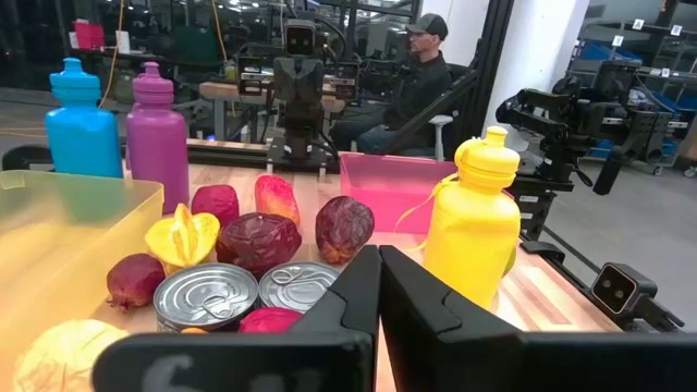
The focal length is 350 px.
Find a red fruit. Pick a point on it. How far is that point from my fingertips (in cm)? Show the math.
Where the fingertips would meet: pixel (383, 260), depth ≈ 11.0 cm
Red fruit: pixel (344, 223), depth ≈ 41.2 cm
Forward = object depth − fingertip depth = 41.2 − 11.0 = 30.2 cm
Right of the fingertips ≈ -1.7 cm
Down from the fingertips ≈ 0.9 cm
Total distance = √(forward² + right² + down²) = √(30.2² + (-1.7)² + 0.9²) = 30.3 cm
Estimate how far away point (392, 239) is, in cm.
50.9
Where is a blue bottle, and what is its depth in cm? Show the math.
Pixel: (81, 125)
Edge pixels: (73, 58), (87, 175)
Size in the image = √((87 − 73)² + (175 − 58)²) = 118 px
Physical size ≈ 13.8 cm
Depth = focal length × physical size ÷ size in the image = 350 × 13.8 ÷ 118 = 40.9 cm
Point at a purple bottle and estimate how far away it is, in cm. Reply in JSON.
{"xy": [156, 125], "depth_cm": 44.8}
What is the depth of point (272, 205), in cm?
46.6
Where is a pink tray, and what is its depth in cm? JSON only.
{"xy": [388, 181], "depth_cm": 69.4}
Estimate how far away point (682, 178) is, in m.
4.716
